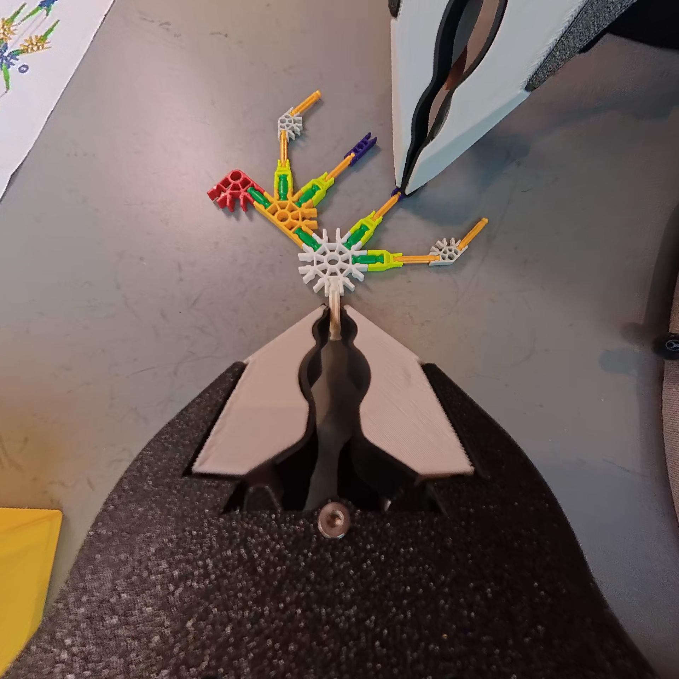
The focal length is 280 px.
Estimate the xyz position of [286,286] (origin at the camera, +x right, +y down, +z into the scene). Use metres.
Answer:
(-0.029, -0.029, 0.159)

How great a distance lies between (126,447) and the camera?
0.469 feet

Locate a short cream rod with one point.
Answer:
(334, 307)

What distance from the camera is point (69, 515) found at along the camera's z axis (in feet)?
0.45

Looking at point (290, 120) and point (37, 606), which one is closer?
point (37, 606)

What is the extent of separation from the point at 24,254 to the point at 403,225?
0.713ft

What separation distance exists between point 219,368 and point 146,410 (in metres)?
0.04

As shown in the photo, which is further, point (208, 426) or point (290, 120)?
point (290, 120)

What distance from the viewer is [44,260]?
162 millimetres

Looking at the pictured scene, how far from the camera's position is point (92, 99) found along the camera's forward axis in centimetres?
18.2

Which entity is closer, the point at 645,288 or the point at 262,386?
the point at 262,386

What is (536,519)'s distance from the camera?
5.6cm

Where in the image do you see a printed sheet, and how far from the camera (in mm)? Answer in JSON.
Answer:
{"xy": [33, 47], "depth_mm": 189}

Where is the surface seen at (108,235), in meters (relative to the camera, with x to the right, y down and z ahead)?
(-0.133, -0.060, 0.164)

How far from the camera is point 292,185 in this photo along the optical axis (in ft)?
0.55

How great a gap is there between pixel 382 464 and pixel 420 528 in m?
0.02

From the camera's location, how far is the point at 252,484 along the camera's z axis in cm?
6.2

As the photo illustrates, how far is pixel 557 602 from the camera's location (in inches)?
1.69

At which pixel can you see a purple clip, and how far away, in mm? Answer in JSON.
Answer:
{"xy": [395, 191], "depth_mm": 166}

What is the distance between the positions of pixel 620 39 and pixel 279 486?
0.33 m

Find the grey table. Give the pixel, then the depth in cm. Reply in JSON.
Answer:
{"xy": [128, 275], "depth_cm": 16.0}

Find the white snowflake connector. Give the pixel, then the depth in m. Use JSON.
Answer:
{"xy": [332, 261], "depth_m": 0.159}
